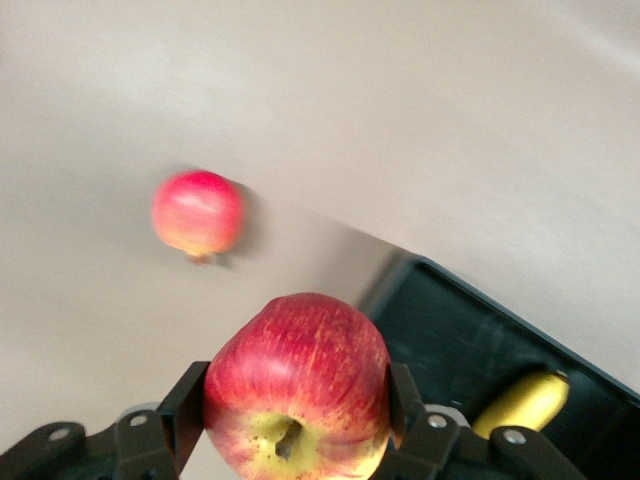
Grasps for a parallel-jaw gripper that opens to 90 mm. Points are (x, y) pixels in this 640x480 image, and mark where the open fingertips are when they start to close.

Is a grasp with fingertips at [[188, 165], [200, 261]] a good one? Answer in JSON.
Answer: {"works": true}

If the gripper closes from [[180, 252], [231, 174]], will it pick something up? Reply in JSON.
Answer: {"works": true}

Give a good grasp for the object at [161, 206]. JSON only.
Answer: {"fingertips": [[188, 165], [213, 260]]}

